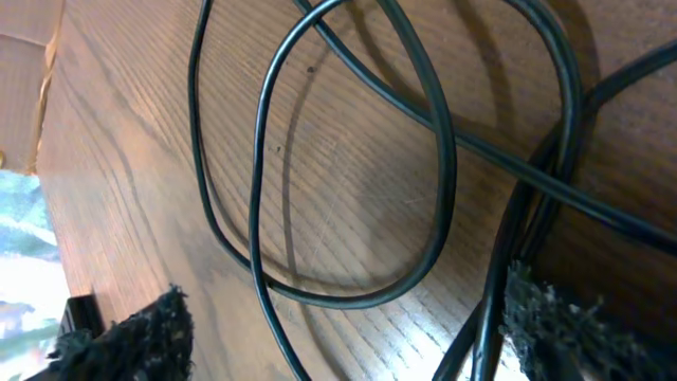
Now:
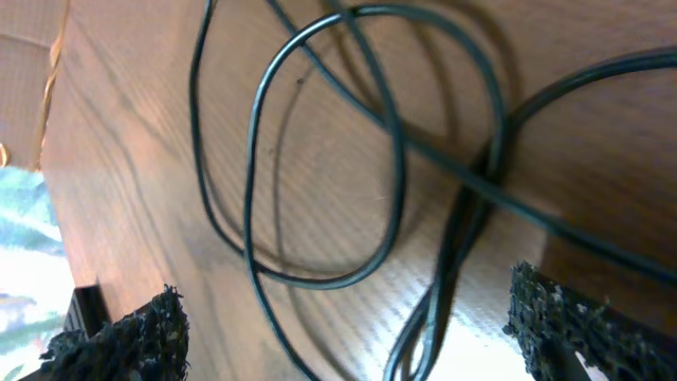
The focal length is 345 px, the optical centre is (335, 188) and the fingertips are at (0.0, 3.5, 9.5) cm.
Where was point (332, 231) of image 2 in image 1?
[350, 239]
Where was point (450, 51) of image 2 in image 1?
[496, 26]
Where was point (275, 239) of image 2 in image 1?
[285, 249]
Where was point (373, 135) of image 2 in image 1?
[400, 127]
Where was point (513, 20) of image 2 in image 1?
out of view
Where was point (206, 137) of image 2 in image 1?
[207, 134]
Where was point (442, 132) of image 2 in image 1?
[493, 123]
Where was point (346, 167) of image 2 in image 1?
[366, 165]
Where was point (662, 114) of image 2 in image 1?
out of view
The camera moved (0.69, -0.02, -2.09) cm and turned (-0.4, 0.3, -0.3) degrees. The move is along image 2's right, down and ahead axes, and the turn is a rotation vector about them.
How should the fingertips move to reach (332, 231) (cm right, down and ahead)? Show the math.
In image 1: (350, 239)
Lens distortion: small
Without the rotation = (350, 239) rotated by (0.4, -0.3, 0.3) degrees = (348, 237)
Shift in x = 348 − 332 = 16 px
Pixels from centre = 348 − 335 = 13 px
Depth = (focal length × move right − pixels from centre × move ahead) ÷ shift = (345 × 0.69 − 13 × (-2.09)) ÷ 16 = (238.05 − (-27.17)) ÷ 16 = 265.22 ÷ 16 = 16.6 cm
Right of the camera = (x − centre x) × depth ÷ focal length = (332 − 335) × 16.6 ÷ 345 = -0.1 cm
Down from the camera = (y − centre y) × depth ÷ focal length = (231 − 188) × 16.6 ÷ 345 = 2.1 cm
Offset = (right, down, depth) − fingertips = (-0.1, 2.1, 16.6) − (0.0, 3.5, 9.5) = (-0.1, -1.4, 7.1) cm
Would the fingertips close on that exact spot? no
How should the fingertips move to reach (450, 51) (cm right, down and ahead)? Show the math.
In image 1: (496, 26)
Lens distortion: small
Without the rotation = (496, 26) rotated by (0.4, -0.3, 0.3) degrees = (495, 24)
Shift in x = 495 − 450 = 45 px
Pixels from centre = 495 − 335 = 160 px
Depth = (focal length × move right − pixels from centre × move ahead) ÷ shift = (345 × 0.69 − 160 × (-2.09)) ÷ 45 = (238.05 − (-334.4)) ÷ 45 = 572.45 ÷ 45 = 12.7 cm
Right of the camera = (x − centre x) × depth ÷ focal length = (450 − 335) × 12.7 ÷ 345 = 4.2 cm
Down from the camera = (y − centre y) × depth ÷ focal length = (51 − 188) × 12.7 ÷ 345 = -5.0 cm
Offset = (right, down, depth) − fingertips = (4.2, -5.0, 12.7) − (0.0, 3.5, 9.5) = (4.2, -8.5, 3.2) cm
Would the fingertips close on that exact spot? no
